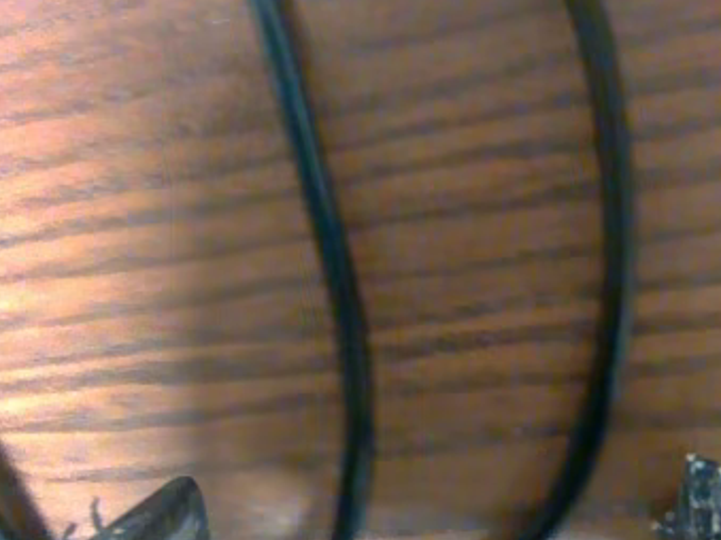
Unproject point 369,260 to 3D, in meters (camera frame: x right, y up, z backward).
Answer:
(0.002, 0.001, -0.102)

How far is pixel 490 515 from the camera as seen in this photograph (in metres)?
0.101

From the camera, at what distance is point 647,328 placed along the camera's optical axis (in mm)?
94

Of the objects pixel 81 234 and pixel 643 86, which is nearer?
pixel 643 86

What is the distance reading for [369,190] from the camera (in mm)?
102

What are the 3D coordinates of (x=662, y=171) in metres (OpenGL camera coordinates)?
(0.042, 0.014, -0.092)

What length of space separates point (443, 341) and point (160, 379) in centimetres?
4.5

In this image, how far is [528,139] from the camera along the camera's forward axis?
96mm

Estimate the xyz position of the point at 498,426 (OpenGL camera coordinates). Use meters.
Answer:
(0.020, -0.023, -0.100)

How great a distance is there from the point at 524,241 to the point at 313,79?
3.8 centimetres

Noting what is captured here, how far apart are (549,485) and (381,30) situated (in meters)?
0.070

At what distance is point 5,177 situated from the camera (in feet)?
0.376

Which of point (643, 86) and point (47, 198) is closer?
point (643, 86)

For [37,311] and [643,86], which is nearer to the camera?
[643,86]

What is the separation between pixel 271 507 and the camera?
0.108 metres

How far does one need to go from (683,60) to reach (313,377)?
0.069m

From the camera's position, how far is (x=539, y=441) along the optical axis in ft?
0.323

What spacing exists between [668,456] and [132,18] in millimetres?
102

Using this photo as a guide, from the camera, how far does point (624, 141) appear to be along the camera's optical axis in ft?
0.304

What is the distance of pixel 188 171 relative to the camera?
108 millimetres

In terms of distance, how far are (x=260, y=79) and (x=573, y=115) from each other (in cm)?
4.5
